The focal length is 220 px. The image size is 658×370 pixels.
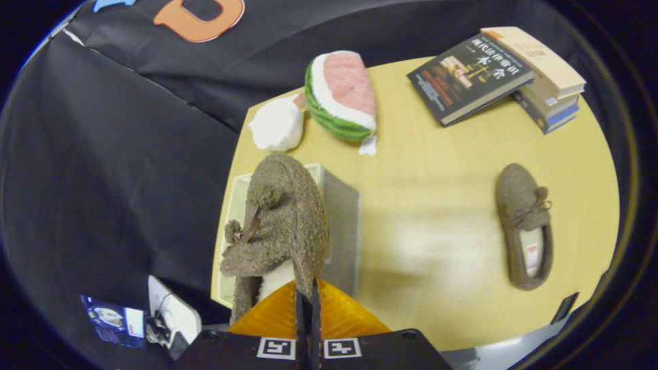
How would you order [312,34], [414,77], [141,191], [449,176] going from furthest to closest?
1. [141,191]
2. [312,34]
3. [414,77]
4. [449,176]

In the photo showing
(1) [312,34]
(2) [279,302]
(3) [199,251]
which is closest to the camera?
(2) [279,302]

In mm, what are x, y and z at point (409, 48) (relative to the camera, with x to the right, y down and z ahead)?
(272, -506, 529)

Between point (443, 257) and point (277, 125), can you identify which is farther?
point (277, 125)

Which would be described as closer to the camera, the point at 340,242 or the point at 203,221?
the point at 340,242

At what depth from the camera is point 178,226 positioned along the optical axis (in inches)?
34.21

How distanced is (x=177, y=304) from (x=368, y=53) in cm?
131.9

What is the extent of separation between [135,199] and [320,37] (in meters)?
1.043

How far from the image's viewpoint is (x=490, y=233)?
29.4cm

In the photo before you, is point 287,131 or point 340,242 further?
point 287,131

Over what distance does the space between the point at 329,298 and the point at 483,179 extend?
14.86 inches

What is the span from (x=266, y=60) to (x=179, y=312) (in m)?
1.191

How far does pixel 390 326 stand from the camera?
30.5 centimetres

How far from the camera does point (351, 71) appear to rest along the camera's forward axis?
0.432 meters

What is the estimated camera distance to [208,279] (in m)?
1.002

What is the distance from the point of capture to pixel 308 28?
1.647ft

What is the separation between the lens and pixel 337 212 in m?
0.333

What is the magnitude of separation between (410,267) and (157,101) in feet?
3.727

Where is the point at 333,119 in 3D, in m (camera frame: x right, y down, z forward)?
(0.011, -0.150, 0.417)

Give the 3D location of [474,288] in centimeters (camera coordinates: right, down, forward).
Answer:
(25.7, 20.4, 26.8)

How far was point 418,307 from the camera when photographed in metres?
0.300

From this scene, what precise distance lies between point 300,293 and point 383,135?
42.8cm

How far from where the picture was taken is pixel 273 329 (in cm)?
7.6
